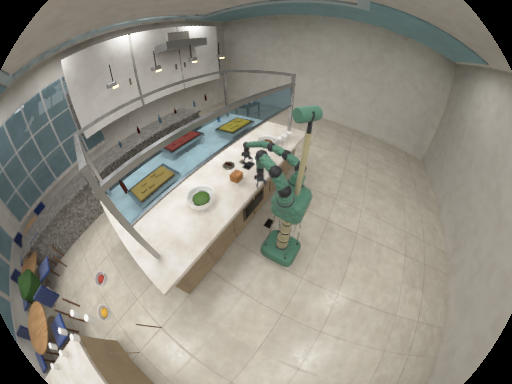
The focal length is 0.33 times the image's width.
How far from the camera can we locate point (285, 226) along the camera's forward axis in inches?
75.12

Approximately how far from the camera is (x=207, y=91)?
22.404 ft

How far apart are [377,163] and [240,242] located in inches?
176.68

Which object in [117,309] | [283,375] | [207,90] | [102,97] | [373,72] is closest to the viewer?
[283,375]

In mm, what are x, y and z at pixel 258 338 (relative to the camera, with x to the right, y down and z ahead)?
(32, 1854, 1602)

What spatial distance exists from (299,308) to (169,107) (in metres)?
7.366

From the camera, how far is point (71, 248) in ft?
7.066

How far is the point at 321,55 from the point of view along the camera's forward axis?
4.577m

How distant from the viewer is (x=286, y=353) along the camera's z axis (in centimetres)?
143.4

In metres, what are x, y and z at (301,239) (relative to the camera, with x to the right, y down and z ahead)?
(0.739, 0.772, 2.635)

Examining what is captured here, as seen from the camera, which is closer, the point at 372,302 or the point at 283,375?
the point at 283,375

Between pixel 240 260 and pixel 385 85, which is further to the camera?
pixel 385 85

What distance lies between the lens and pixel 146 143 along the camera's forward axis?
11.432ft

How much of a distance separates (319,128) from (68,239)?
8197 mm

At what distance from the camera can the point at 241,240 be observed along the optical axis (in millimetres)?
2644

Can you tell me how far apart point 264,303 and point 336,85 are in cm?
699.9

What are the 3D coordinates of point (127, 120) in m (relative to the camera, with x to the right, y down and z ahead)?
(-4.409, -2.453, 4.332)

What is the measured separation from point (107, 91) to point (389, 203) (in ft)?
25.174

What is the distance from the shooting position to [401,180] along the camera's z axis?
365.2cm

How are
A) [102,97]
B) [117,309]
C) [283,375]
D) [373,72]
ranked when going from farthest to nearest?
[373,72] → [102,97] → [117,309] → [283,375]

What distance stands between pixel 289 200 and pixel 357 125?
20.577ft

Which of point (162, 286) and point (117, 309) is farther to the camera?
point (117, 309)

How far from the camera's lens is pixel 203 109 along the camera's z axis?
23.521ft
